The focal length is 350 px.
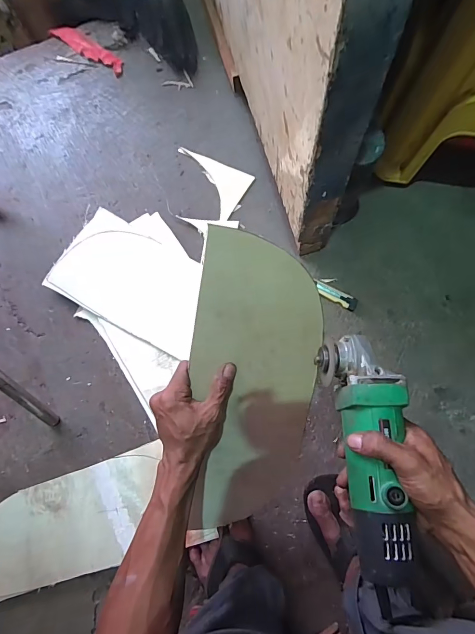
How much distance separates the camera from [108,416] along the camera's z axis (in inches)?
23.00

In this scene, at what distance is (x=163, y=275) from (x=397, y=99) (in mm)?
433

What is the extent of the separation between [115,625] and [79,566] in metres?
0.265

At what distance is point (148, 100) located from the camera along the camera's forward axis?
2.393 ft

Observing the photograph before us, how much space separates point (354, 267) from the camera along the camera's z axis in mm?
645

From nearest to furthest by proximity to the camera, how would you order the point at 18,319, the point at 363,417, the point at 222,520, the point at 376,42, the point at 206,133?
the point at 376,42 < the point at 363,417 < the point at 222,520 < the point at 18,319 < the point at 206,133

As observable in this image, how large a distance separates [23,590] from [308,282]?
0.640 metres

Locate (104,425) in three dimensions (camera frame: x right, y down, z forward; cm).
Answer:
(-23.2, 19.0, 58.0)

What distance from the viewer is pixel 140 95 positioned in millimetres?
734

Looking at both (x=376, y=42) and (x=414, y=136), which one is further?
(x=414, y=136)

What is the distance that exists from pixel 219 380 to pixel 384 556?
236 mm

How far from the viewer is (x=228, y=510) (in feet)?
1.640

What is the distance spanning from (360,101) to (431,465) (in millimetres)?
337

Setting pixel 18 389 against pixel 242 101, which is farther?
pixel 242 101

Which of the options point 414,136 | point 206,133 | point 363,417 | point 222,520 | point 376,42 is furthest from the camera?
point 206,133

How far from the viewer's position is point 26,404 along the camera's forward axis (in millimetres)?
527

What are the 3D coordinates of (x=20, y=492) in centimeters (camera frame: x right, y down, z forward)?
(-36.8, 29.8, 54.5)

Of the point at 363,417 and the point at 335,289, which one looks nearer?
the point at 363,417

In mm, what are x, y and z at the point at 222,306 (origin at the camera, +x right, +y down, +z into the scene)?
(-17, -8, 387)

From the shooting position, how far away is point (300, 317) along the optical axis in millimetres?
415

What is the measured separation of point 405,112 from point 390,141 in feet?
0.154

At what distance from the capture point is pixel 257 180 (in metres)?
0.671

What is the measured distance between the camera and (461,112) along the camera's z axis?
1.687ft
